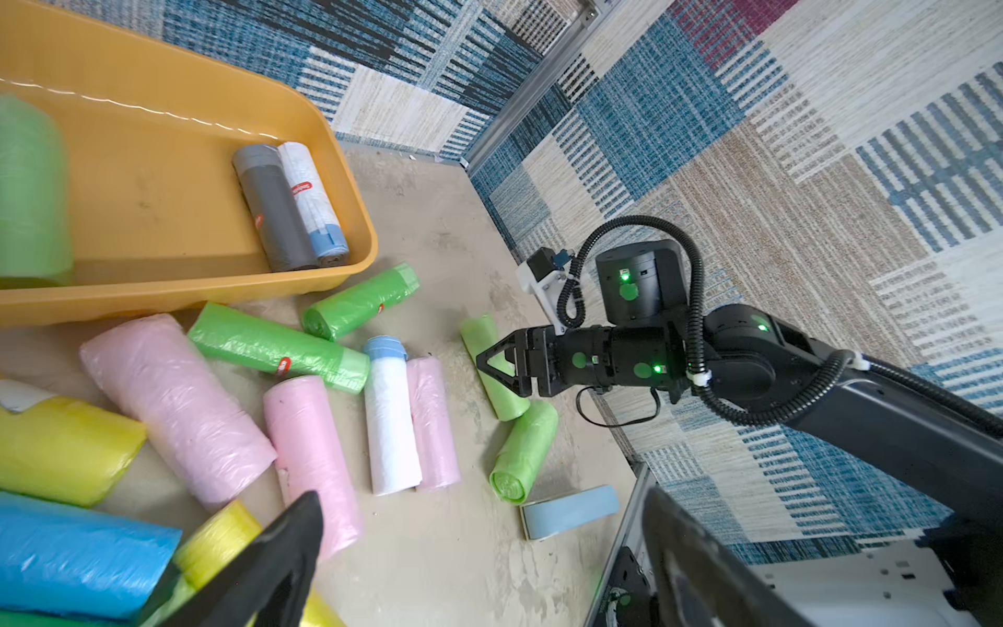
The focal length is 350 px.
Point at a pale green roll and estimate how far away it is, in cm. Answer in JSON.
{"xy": [520, 458], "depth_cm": 42.5}
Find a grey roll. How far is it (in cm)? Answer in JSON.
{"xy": [283, 236], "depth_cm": 35.7}
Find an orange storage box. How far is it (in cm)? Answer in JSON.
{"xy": [154, 112], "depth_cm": 35.4}
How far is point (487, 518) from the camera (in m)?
0.410
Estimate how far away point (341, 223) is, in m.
0.415
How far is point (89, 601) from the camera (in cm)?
18.5
